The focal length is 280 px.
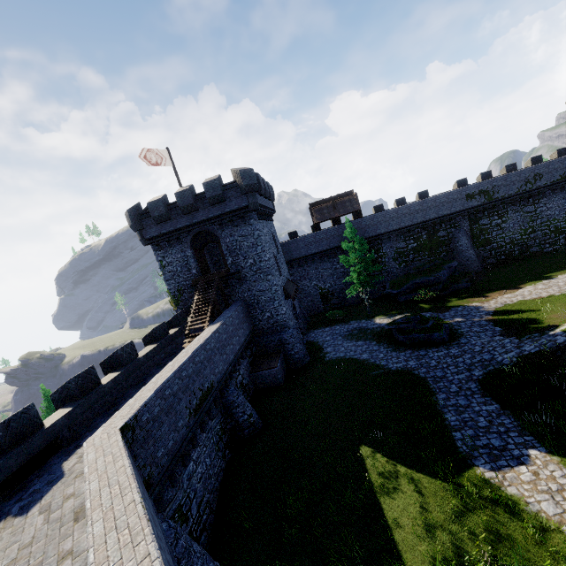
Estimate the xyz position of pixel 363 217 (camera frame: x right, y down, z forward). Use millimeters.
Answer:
(10084, -8190, 35656)

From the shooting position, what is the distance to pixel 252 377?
2247 centimetres

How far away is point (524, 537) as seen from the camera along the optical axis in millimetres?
9000

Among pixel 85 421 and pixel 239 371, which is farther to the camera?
pixel 239 371

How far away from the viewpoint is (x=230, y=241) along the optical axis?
24.3 m

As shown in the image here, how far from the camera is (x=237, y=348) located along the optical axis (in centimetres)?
2030

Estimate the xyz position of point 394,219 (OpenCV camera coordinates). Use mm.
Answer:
(13947, -7883, 35281)

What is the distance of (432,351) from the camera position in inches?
774

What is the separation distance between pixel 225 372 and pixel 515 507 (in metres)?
13.9

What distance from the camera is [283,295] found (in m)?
26.3

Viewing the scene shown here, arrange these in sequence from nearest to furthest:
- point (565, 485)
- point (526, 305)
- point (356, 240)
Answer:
1. point (565, 485)
2. point (526, 305)
3. point (356, 240)

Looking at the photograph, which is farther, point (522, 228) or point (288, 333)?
point (522, 228)

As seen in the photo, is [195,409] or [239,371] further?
[239,371]

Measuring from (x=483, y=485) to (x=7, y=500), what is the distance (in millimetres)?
16220

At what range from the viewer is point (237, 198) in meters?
23.0

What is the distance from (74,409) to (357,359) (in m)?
17.9

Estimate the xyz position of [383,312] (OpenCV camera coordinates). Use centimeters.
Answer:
(1079, 318, 3042)

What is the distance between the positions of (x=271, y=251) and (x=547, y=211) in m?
33.7

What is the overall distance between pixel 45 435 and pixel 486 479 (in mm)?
16640

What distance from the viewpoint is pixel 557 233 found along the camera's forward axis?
112 feet

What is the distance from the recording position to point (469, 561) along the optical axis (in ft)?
29.4

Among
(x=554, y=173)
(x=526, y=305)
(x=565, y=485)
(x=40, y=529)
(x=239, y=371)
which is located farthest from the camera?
(x=554, y=173)

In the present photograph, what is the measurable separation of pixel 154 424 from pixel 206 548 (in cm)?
656
